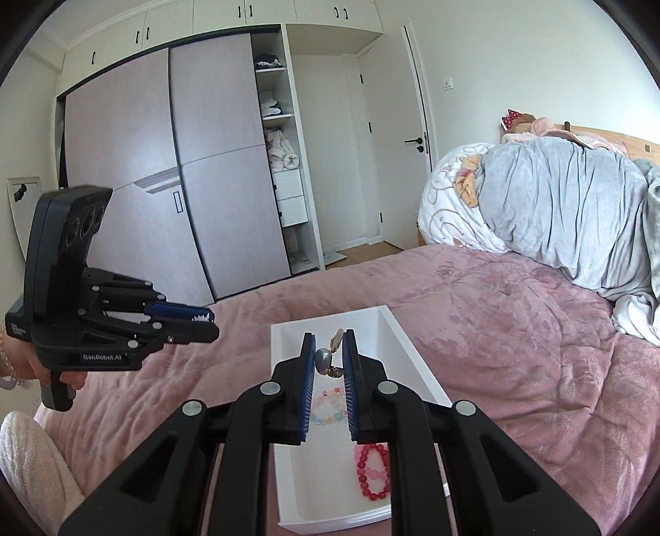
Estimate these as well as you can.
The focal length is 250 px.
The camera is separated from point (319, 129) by 2.10 meters.
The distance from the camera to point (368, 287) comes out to 0.60 meters.
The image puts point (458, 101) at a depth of 1.20 meters.
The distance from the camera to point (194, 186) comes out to 1.41 meters.
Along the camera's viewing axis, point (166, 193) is 1.32 meters out.
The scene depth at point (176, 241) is 1.45 meters.
